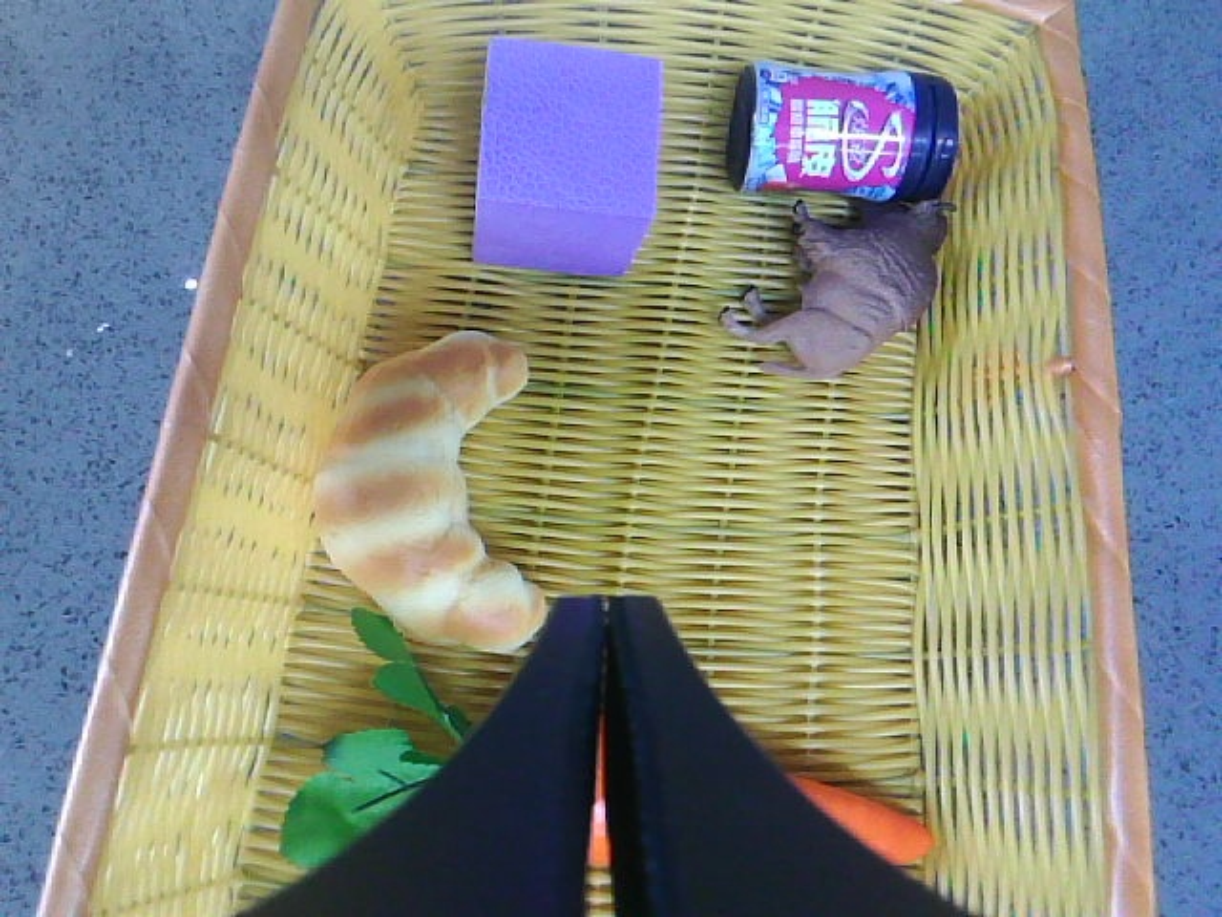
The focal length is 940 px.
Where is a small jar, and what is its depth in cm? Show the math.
Pixel: (863, 134)
Edge pixels: (730, 125), (956, 140)
Size in pixels = sqrt((956 - 730)^2 + (140 - 125)^2) = 226 px
Real size: about 8.4 cm
Distance from the camera = focal length * real size / size in pixels = 940 * 8.4 / 226 = 34.9 cm
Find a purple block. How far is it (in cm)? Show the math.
Pixel: (569, 132)
Edge pixels: (561, 271), (577, 46)
Size in pixels = sqrt((577 - 561)^2 + (271 - 46)^2) = 226 px
Real size: about 7.8 cm
Distance from the camera = focal length * real size / size in pixels = 940 * 7.8 / 226 = 32.4 cm
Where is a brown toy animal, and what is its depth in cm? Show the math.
Pixel: (871, 285)
Edge pixels: (781, 374), (896, 205)
Size in pixels = sqrt((896 - 781)^2 + (374 - 205)^2) = 204 px
Real size: about 7.9 cm
Distance from the camera = focal length * real size / size in pixels = 940 * 7.9 / 204 = 36.4 cm
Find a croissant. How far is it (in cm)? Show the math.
Pixel: (396, 533)
Edge pixels: (414, 352), (435, 643)
Size in pixels = sqrt((435 - 414)^2 + (643 - 352)^2) = 292 px
Real size: about 9.9 cm
Distance from the camera = focal length * real size / size in pixels = 940 * 9.9 / 292 = 31.9 cm
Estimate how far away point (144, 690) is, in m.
0.256
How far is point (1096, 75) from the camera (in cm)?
42.4
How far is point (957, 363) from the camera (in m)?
0.354
